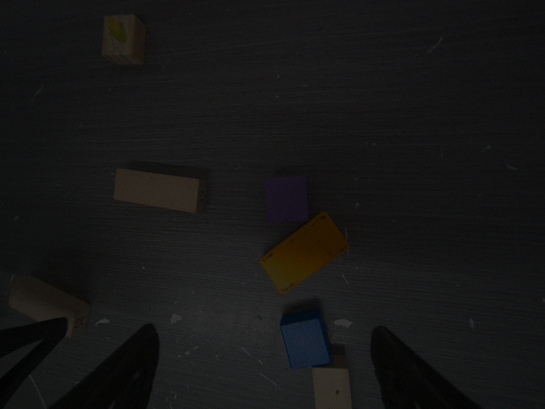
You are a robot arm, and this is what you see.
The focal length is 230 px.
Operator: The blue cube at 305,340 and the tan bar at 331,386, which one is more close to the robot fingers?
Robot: Among the blue cube at 305,340 and the tan bar at 331,386, the end effector's fingertips are closer to the blue cube.
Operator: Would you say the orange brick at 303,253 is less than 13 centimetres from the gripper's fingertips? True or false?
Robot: true
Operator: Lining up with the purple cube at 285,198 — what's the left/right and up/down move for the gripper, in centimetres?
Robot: To face the purple cube at 285,198 head-on, the hand should translate 1.6 centimetres right and 2.0 centimetres up.
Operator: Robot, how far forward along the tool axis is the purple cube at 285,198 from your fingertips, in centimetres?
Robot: Only counting the approach direction, the purple cube at 285,198 is forward of the fingertip plane by 8.5 centimetres.
